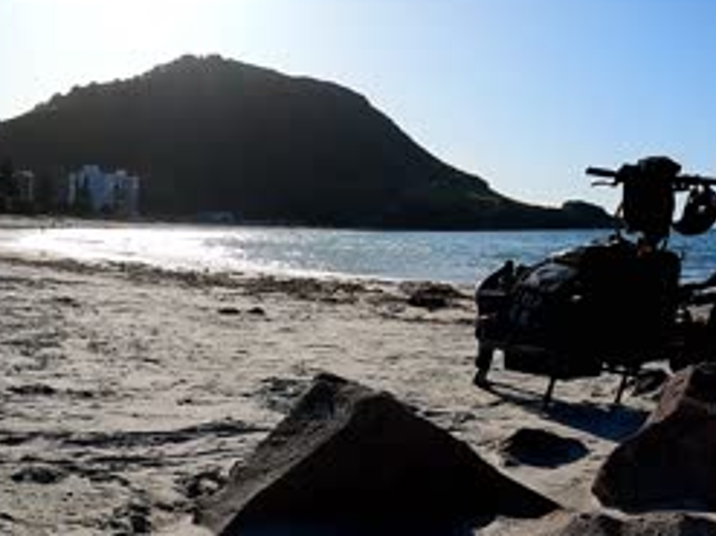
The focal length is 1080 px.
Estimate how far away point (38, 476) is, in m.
5.11
